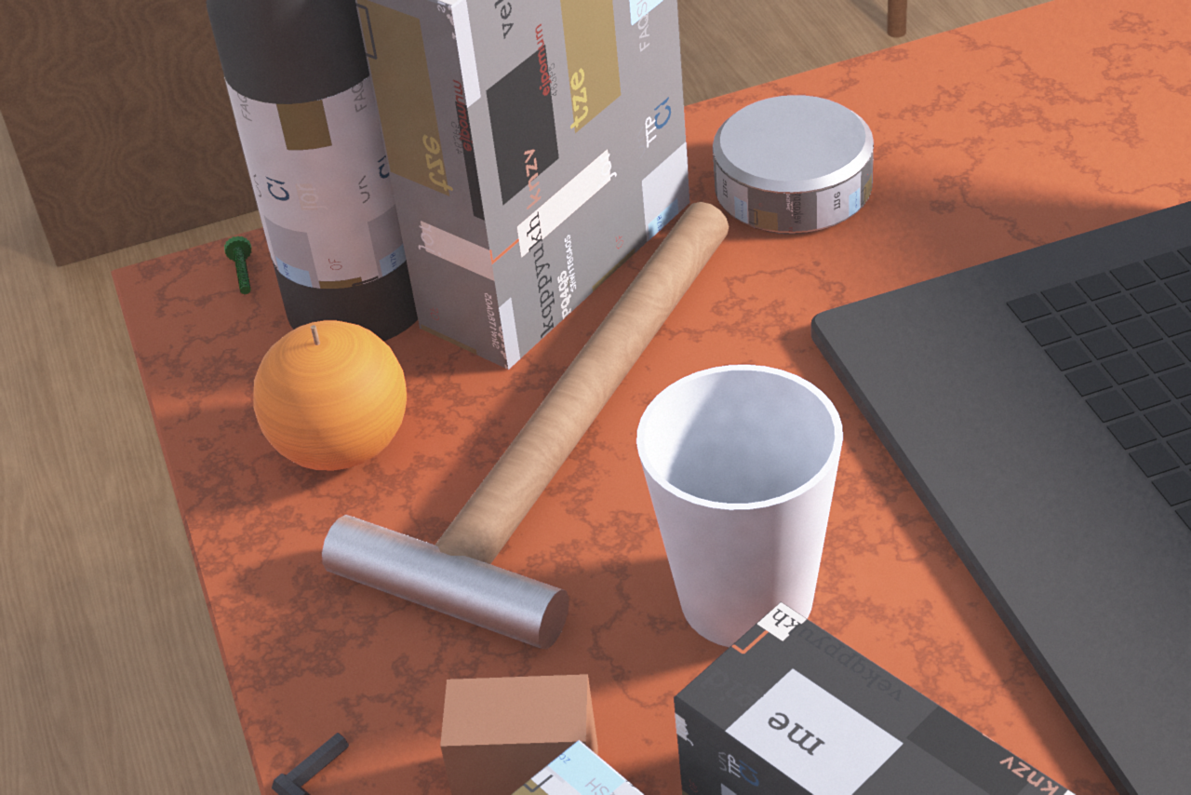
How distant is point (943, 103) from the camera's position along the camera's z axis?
1.077 meters

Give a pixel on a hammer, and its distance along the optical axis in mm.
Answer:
[528, 466], 861 mm

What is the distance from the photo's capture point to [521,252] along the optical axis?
0.914 meters

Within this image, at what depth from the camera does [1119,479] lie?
84.0 centimetres

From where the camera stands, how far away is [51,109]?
240.1 cm

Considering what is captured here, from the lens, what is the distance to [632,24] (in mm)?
918

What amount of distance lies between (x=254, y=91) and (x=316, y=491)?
187 millimetres

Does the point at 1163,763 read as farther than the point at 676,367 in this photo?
No

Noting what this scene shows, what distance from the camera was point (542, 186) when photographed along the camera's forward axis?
90.8cm

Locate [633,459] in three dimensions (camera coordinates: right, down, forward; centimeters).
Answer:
(1.8, 2.9, 89.2)

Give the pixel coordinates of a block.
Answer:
(512, 729)

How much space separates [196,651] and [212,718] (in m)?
0.096

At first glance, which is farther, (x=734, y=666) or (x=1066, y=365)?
(x=1066, y=365)

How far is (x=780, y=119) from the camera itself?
101.9 centimetres

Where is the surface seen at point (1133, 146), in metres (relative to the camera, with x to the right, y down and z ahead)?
(0.293, -0.136, 1.033)

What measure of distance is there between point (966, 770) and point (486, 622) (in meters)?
0.234

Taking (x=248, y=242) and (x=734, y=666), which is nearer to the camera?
(x=734, y=666)

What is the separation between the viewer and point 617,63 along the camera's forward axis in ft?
3.019

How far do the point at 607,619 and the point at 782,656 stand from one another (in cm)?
13.9
